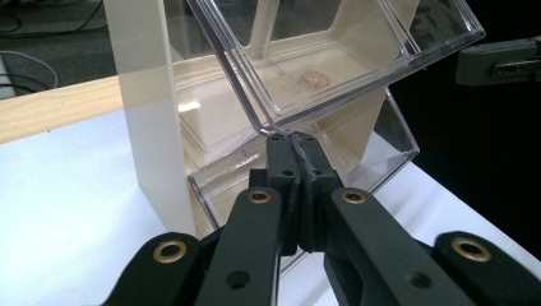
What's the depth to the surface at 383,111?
Approx. 13.5 inches.
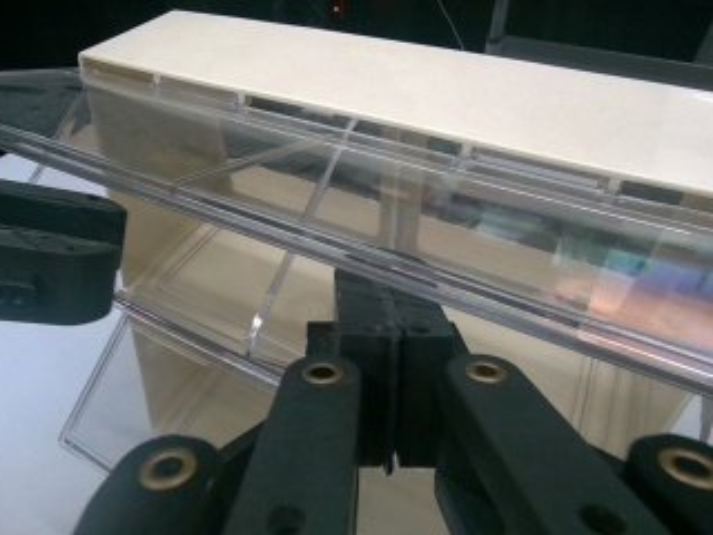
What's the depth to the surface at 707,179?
Approx. 5.1 inches.
